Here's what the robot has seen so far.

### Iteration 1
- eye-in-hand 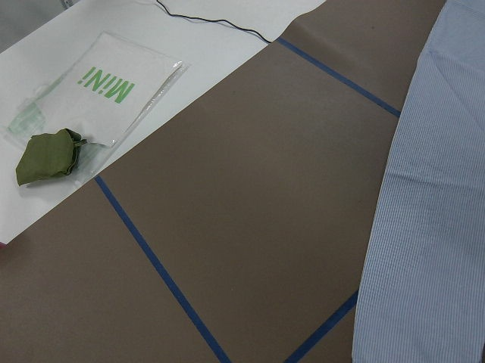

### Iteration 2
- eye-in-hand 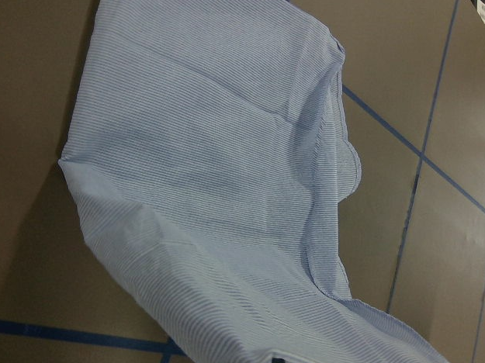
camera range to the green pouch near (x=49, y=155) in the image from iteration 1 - 708mm
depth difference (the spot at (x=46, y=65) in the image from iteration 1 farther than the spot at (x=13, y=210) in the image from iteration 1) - 215mm
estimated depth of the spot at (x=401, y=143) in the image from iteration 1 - 493mm
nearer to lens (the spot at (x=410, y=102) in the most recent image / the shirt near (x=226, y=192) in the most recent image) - The shirt near (x=226, y=192) in the most recent image
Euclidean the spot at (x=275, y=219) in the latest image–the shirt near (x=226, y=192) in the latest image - 79mm
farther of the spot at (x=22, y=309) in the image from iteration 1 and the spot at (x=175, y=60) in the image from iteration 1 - The spot at (x=175, y=60) in the image from iteration 1
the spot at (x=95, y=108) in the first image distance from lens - 799mm
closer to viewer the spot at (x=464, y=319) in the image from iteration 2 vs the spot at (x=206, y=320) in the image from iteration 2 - The spot at (x=206, y=320) in the image from iteration 2
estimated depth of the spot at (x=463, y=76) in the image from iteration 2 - 781mm
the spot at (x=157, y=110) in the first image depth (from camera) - 762mm
